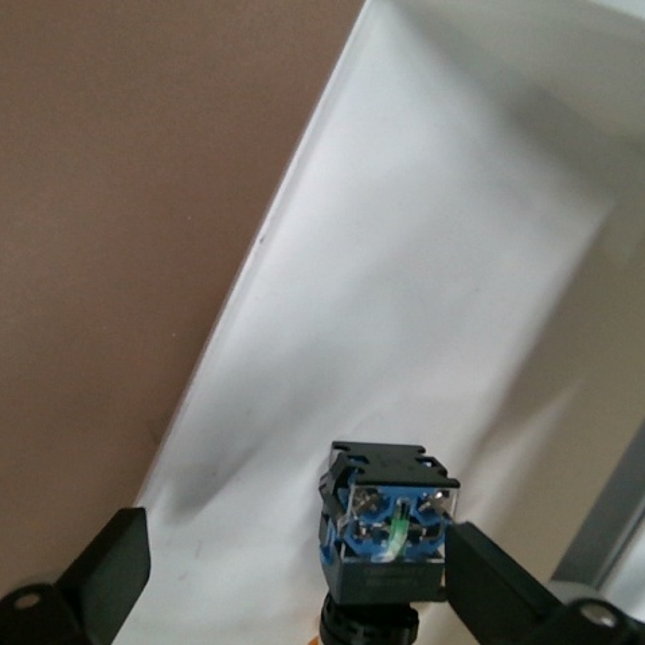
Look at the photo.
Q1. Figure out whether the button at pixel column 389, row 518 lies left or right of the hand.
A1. Right

